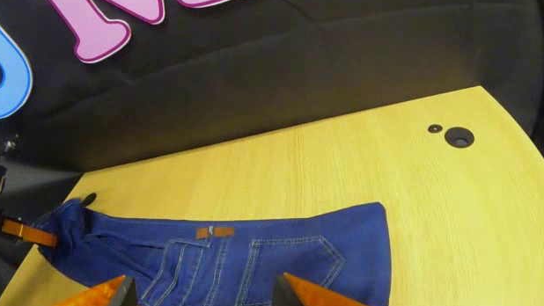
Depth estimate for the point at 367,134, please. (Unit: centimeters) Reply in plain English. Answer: The depth at the point at 367,134 is 51.2 cm.
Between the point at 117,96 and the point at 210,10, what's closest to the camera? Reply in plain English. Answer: For the point at 117,96 versus the point at 210,10, closer to the camera is the point at 210,10.
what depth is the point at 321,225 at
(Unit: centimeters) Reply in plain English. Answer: The range from the camera to the point at 321,225 is 38.7 cm.
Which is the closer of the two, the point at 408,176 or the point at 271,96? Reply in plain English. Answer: Between the point at 408,176 and the point at 271,96, the one that comes first in depth is the point at 408,176.
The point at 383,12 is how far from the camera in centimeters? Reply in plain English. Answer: The image puts the point at 383,12 at a depth of 38.1 cm.
